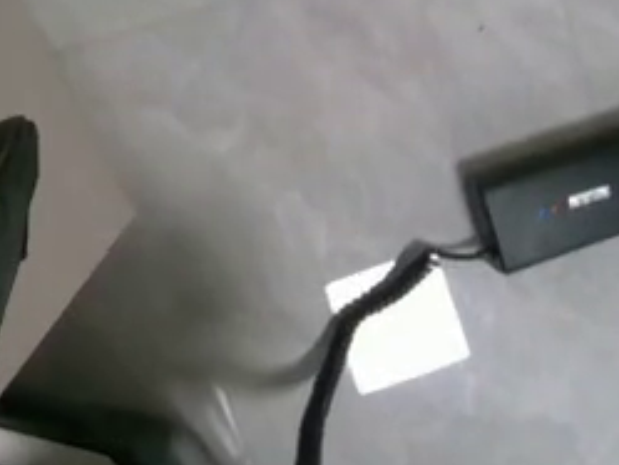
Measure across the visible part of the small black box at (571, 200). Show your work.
Real size ≈ 12.0 cm
Edges: (548, 132), (587, 245)
Size in the image = √((587 − 548)² + (245 − 132)²) = 120 px
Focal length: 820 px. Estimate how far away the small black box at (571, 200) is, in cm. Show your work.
Distance from the camera = focal length × real size / size in the image = 820 × 12.0 / 120 = 82.0 cm
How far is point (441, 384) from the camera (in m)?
0.85
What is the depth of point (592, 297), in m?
0.85
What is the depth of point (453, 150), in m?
0.83
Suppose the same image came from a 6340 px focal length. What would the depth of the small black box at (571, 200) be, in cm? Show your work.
Distance from the camera = focal length × real size / size in the image = 6340 × 12.0 / 120 = 634.0 cm
